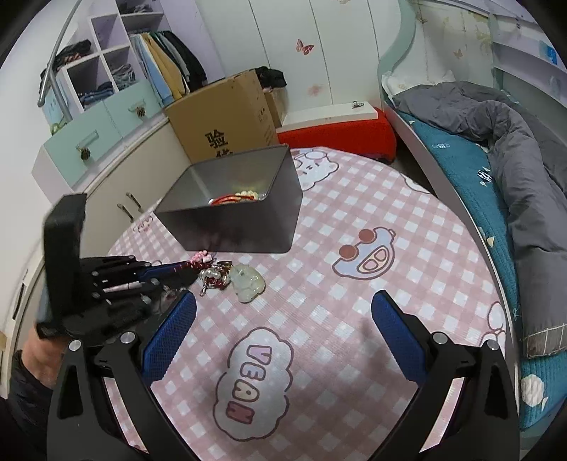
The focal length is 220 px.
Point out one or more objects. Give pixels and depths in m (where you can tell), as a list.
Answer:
- cardboard box (219, 120): 0.925 m
- red stool (340, 134): 1.252 m
- jade (248, 283): 0.196 m
- grey duvet (514, 159)

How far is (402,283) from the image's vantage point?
15.6 centimetres

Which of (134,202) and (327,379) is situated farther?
(134,202)

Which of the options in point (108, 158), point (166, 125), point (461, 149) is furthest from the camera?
point (166, 125)

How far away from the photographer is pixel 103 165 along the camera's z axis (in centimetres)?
68.4

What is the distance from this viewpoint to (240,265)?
212 mm

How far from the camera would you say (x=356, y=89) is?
4.237 ft

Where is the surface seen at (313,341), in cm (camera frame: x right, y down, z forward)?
(2.2, 8.2, 14.7)

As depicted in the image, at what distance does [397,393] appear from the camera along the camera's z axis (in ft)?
0.334

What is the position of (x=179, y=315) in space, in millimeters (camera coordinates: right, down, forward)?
(-49, 39, 89)

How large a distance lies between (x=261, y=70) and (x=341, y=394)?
144.3 cm

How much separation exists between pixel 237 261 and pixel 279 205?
0.076 m

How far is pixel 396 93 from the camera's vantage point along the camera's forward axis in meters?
1.045

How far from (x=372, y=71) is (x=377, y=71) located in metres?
0.035

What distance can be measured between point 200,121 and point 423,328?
1.135 m

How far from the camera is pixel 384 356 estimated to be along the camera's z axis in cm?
12.3

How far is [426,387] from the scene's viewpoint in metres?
0.041

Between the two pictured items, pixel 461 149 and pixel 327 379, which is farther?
pixel 461 149
